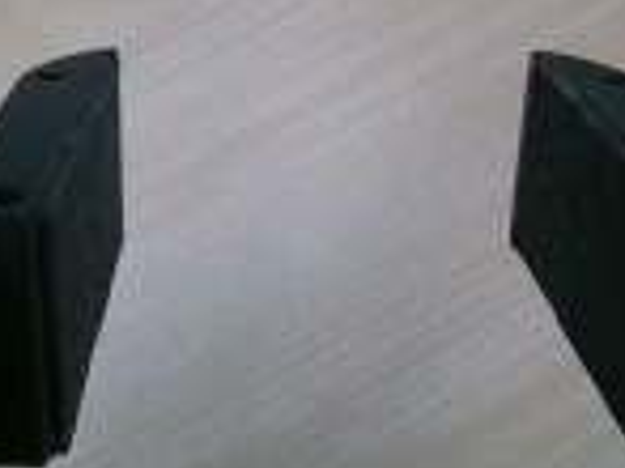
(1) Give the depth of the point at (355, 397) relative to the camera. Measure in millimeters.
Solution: 150 mm
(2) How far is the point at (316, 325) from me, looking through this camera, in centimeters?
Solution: 15.5 cm
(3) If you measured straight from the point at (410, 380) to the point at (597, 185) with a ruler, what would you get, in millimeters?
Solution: 69 mm
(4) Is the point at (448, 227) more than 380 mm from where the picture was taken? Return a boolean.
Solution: false
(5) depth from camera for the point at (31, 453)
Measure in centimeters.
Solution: 8.4 cm
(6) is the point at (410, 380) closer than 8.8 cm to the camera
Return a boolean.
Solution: false
